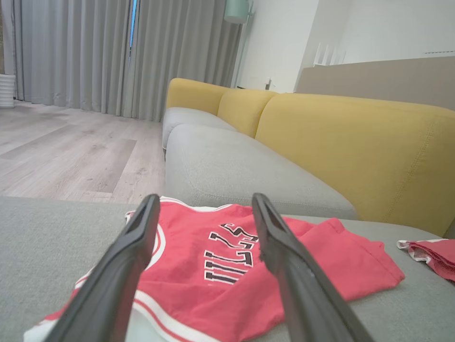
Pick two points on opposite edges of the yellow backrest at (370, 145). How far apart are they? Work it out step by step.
Actual span: about 40.1 cm
Edge pixels: (357, 212), (380, 100)
Apparent span = sqrt((380 - 357)^2 + (212 - 100)^2) = 114 px
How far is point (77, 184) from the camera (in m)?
1.210
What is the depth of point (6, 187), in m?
1.049
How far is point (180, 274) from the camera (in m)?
0.242
